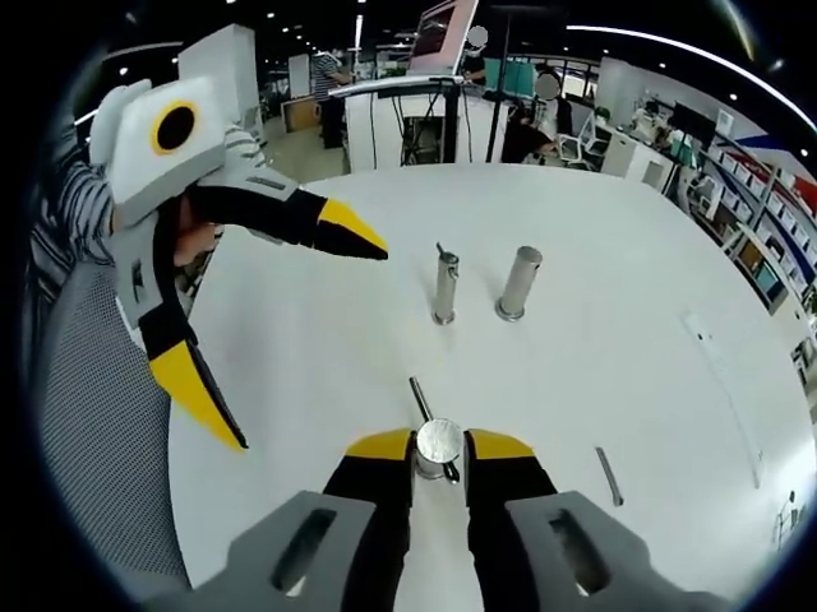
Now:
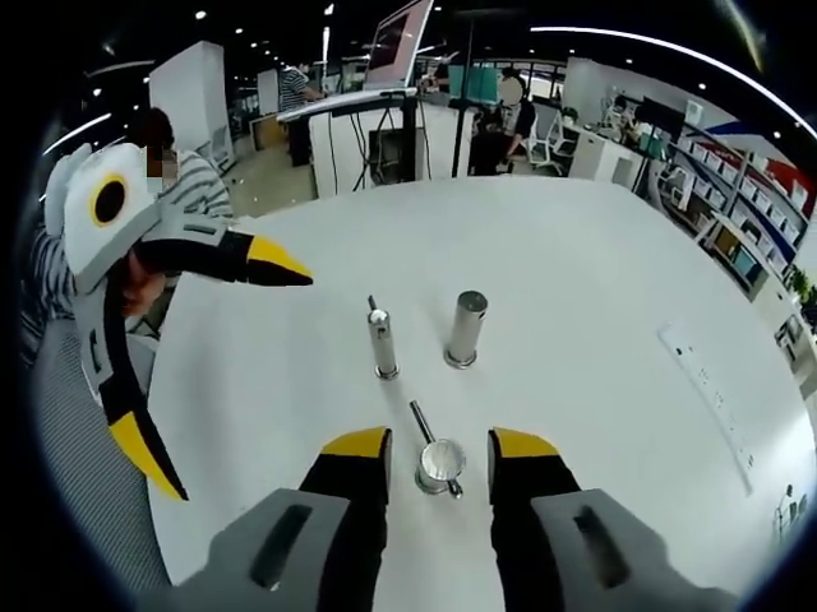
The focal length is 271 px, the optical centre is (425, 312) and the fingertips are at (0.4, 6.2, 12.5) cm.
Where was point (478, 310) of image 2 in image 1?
[534, 261]
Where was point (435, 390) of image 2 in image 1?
[487, 339]
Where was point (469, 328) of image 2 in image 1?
[523, 280]
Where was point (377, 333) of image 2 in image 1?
[447, 272]
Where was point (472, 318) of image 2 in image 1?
[528, 270]
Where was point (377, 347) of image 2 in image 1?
[441, 288]
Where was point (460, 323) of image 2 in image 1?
[515, 274]
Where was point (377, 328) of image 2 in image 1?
[447, 267]
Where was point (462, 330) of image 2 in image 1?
[517, 282]
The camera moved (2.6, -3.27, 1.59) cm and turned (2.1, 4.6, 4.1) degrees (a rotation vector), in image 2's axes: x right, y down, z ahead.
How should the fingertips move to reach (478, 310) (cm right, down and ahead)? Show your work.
Match in image 1: (534, 261)
Lens distortion: too large to triangulate
Depth by eye ≈ 16.9 cm
Right of the camera = (x - centre x) × depth / focal length = (478 - 425) × 16.9 / 271 = 3.3 cm
Down from the camera = (y - centre y) × depth / focal length = (310 - 312) × 16.9 / 271 = -0.1 cm
Offset = (right, down, depth) - fingertips = (3.3, -0.1, 16.9) - (0.4, 6.2, 12.5) = (2.9, -6.3, 4.4) cm
Would the fingertips close on that exact spot? no
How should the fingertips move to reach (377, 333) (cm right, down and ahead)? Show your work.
Match in image 1: (447, 272)
Lens distortion: small
Without the rotation = (447, 272) rotated by (-2.1, -4.6, -4.1) degrees = (423, 282)
Shift in y = 282 - 333 = -51 px
Pixels from centre = 282 - 312 = -30 px
Depth = (focal length × move down - pixels from centre × move ahead) / shift = (271 × (-3.27) - (-30) × 1.59) / (-51) = (-886.17 - (-47.7)) / (-51) = -838.47 / (-51) = 16.4 cm
Right of the camera = (x - centre x) × depth / focal length = (377 - 425) × 16.4 / 271 = -2.9 cm
Down from the camera = (y - centre y) × depth / focal length = (333 - 312) × 16.4 / 271 = 1.3 cm
Offset = (right, down, depth) - fingertips = (-2.9, 1.3, 16.4) - (0.4, 6.2, 12.5) = (-3.3, -4.9, 3.9) cm
Would the fingertips close on that exact spot? no
